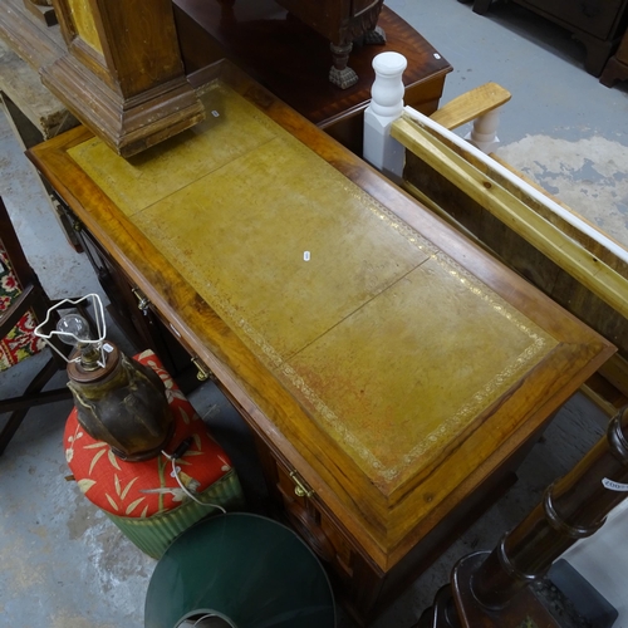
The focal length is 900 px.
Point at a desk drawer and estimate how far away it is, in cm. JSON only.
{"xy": [309, 516], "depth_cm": 239.9}
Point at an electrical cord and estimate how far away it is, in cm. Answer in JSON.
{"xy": [177, 470], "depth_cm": 233.9}
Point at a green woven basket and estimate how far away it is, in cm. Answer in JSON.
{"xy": [180, 516], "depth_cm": 239.5}
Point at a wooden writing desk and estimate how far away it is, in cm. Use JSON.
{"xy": [330, 328], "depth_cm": 211.0}
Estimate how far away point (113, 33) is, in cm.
223.3
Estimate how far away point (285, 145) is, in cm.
248.8
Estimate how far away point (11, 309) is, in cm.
263.5
